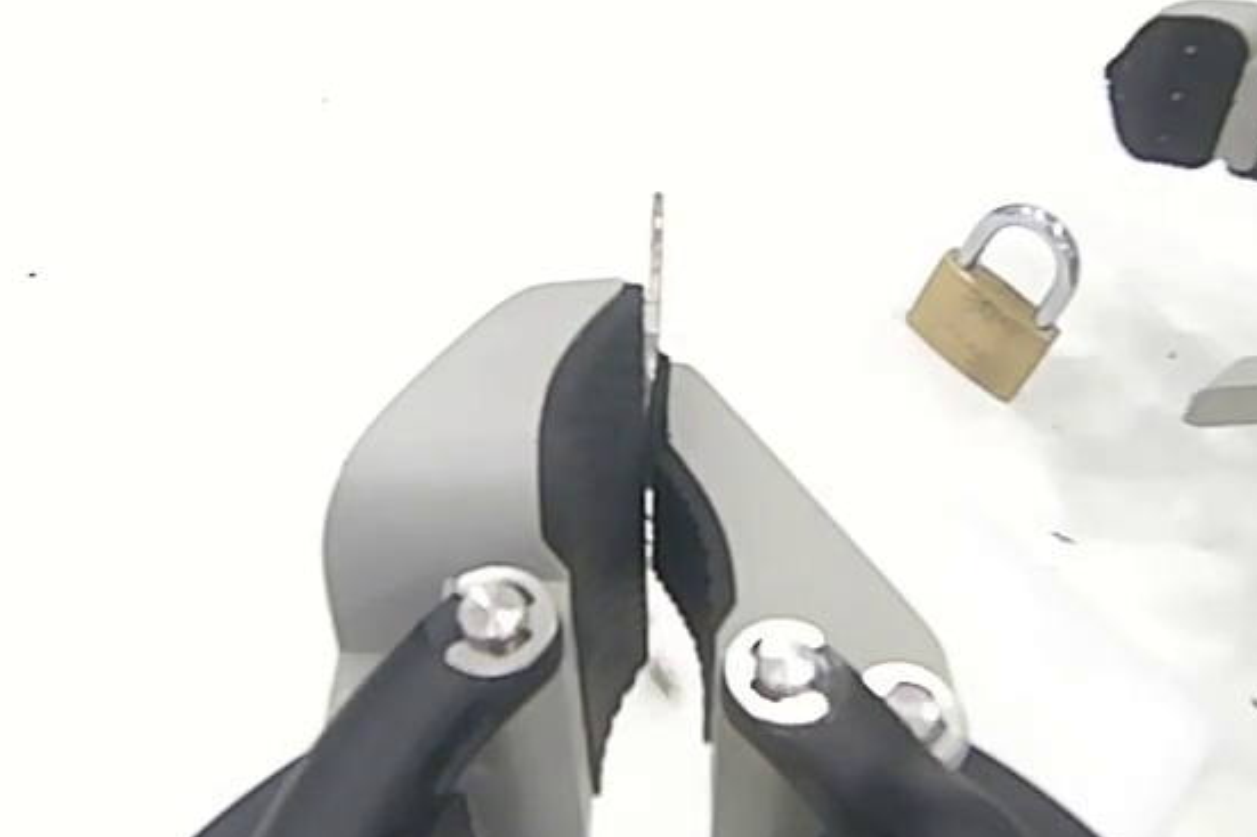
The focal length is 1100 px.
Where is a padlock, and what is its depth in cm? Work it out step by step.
Position in the image: (968, 311)
Endpoints: (946, 254), (1056, 327)
Apparent size = √((1056 - 946)² + (327 - 254)²) = 132 px
Actual size ≈ 4.2 cm
Depth = focal length × actual size / apparent size = 1100 × 4.2 / 132 = 35.0 cm
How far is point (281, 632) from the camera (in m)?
0.258
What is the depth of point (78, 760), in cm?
23.0
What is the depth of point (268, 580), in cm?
26.5
